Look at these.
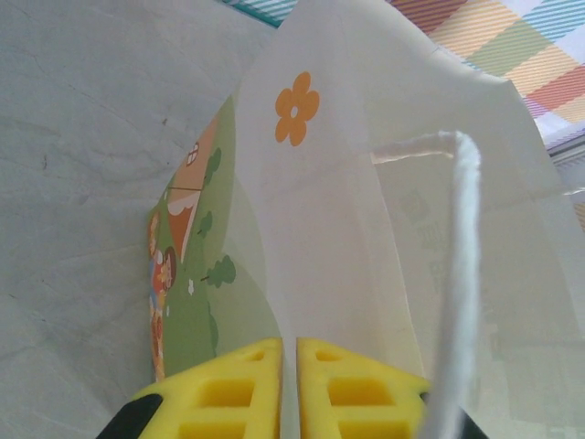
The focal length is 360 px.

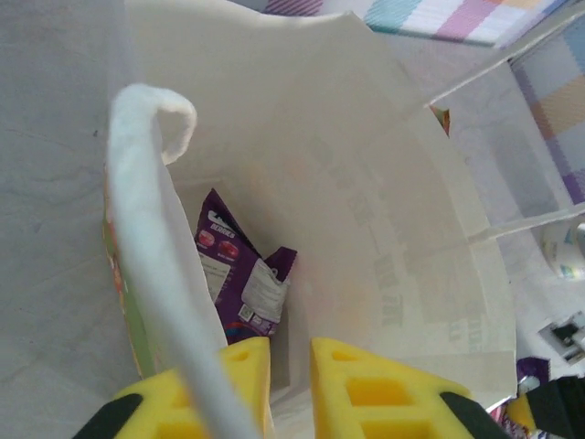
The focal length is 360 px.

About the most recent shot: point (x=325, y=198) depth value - 256mm
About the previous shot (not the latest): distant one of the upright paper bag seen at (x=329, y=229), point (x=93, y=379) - point (x=93, y=379)
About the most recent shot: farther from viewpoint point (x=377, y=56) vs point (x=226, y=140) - point (x=226, y=140)
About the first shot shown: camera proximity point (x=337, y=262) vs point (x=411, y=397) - point (x=411, y=397)
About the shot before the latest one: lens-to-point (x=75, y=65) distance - 332mm
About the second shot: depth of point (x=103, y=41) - 409mm
